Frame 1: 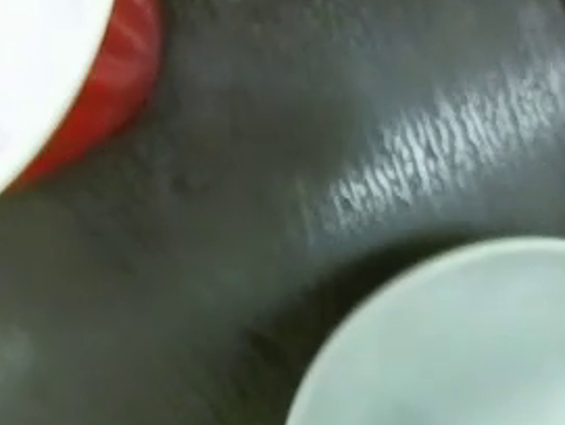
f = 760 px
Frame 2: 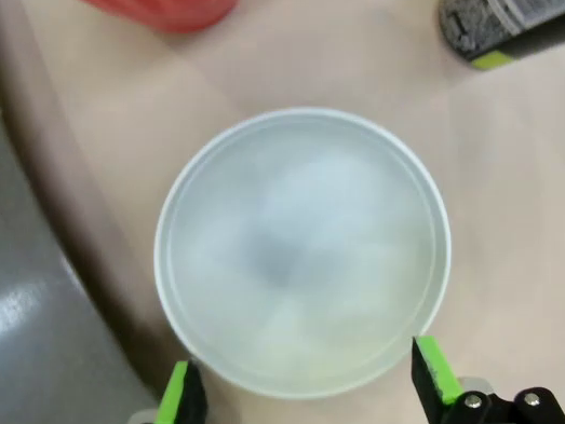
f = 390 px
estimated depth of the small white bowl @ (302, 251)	0.192 m
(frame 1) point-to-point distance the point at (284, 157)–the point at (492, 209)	0.059 m
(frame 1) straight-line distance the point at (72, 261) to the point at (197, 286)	0.036 m
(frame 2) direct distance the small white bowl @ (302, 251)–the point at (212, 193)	0.053 m
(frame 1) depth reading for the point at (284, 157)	0.202 m
